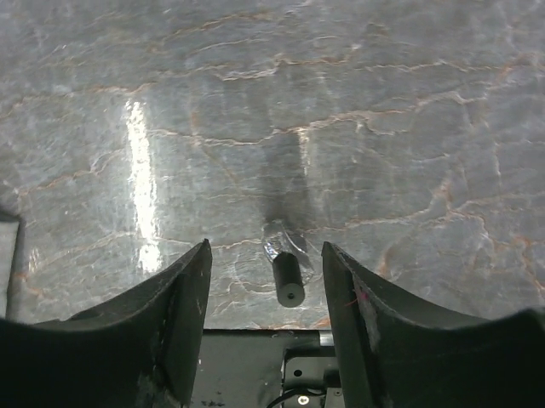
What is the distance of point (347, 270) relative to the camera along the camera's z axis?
10.9cm

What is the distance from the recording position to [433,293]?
0.802 feet

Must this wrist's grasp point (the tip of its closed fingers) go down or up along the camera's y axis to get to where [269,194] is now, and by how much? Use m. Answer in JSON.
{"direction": "up", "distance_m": 0.028}

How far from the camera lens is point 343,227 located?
0.749 ft

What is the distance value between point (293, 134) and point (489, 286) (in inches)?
7.26

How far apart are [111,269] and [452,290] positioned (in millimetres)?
247

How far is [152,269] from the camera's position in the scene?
0.23 metres

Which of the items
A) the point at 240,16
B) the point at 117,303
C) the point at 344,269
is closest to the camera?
the point at 117,303

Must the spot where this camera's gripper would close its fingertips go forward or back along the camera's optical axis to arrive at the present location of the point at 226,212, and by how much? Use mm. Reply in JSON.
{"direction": "forward", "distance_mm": 73}

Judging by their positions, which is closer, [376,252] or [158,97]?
[158,97]

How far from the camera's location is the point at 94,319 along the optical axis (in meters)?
0.07

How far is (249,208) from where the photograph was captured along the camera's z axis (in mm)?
222

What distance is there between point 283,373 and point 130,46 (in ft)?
0.81

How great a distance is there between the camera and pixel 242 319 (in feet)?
0.80

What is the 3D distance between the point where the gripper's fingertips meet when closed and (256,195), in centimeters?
7.6

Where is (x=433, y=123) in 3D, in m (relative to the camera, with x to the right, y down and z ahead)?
(0.104, -0.052, 0.212)

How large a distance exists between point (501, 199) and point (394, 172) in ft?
0.26

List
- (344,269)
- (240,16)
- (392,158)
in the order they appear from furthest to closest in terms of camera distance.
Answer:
1. (392,158)
2. (240,16)
3. (344,269)

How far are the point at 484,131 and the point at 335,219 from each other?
11.2 centimetres

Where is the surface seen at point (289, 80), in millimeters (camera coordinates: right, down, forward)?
(12, -76, 202)

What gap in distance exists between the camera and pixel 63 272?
0.753ft

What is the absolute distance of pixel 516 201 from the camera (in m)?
0.23

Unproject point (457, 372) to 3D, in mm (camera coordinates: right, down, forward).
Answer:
(28, 25, 49)

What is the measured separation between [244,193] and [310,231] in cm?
5.2

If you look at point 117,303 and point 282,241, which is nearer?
point 117,303

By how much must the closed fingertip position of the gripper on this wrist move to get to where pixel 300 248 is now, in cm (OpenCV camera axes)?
(2.2, 0.9, 7.9)

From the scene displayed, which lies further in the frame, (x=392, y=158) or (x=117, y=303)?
(x=392, y=158)
